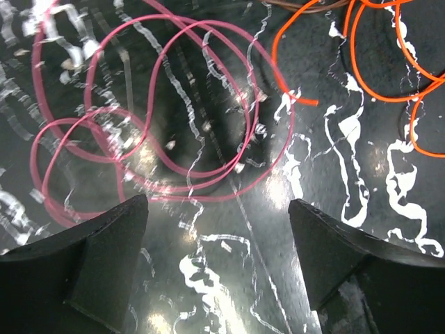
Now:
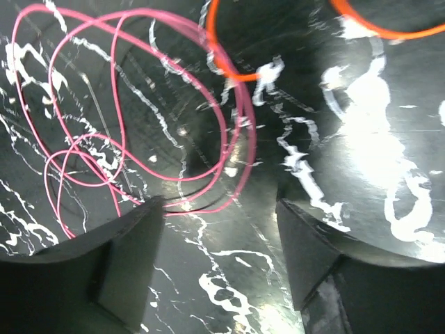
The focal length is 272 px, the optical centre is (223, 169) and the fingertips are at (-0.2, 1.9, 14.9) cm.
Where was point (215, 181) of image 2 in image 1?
[225, 173]
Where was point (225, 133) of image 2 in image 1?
[244, 136]
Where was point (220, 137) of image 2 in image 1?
[240, 138]
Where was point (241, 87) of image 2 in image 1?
[267, 102]
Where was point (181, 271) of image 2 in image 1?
[164, 252]
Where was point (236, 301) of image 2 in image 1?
[209, 282]
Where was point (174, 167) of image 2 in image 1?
[189, 155]
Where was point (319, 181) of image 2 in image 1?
[303, 185]
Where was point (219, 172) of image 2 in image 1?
[229, 167]
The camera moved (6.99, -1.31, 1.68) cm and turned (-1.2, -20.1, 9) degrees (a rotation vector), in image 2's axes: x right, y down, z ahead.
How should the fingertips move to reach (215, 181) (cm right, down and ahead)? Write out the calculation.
In image 1: (225, 173)
Lens distortion: small
With the camera's turn undone = (225, 173) rotated by (1.2, 20.1, -9) degrees = (325, 159)
Shift in x = 325 − 215 = 110 px
Pixels from centre = 325 − 223 = 102 px
Depth = (focal length × move right − pixels from centre × move ahead) / shift = (272 × 6.99 − 102 × 1.68) / 110 = (1901.28 − 171.36) / 110 = 1729.92 / 110 = 15.7 cm
Right of the camera = (x − centre x) × depth / focal length = (215 − 223) × 15.7 / 272 = -0.5 cm
Down from the camera = (y − centre y) × depth / focal length = (181 − 169) × 15.7 / 272 = 0.7 cm
From the fingertips = (right, down, depth) − fingertips = (-0.5, 0.7, 15.7) − (-0.2, 1.9, 14.9) = (-0.3, -1.2, 0.8) cm
Would the fingertips close on that exact spot? maybe
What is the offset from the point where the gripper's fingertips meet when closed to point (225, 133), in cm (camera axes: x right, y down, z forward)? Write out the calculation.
In image 1: (244, 136)
Lens distortion: small
With the camera's turn undone = (244, 136) rotated by (1.2, 20.1, -9) degrees = (340, 116)
Shift in x = 340 − 225 = 115 px
Pixels from centre = 340 − 223 = 117 px
Depth = (focal length × move right − pixels from centre × move ahead) / shift = (272 × 6.99 − 117 × 1.68) / 115 = (1901.28 − 196.56) / 115 = 1704.72 / 115 = 14.8 cm
Right of the camera = (x − centre x) × depth / focal length = (225 − 223) × 14.8 / 272 = 0.1 cm
Down from the camera = (y − centre y) × depth / focal length = (133 − 169) × 14.8 / 272 = -2.0 cm
From the fingertips = (right, down, depth) − fingertips = (0.1, -2.0, 14.8) − (-0.2, 1.9, 14.9) = (0.3, -3.9, -0.1) cm
Would the fingertips close on that exact spot? no
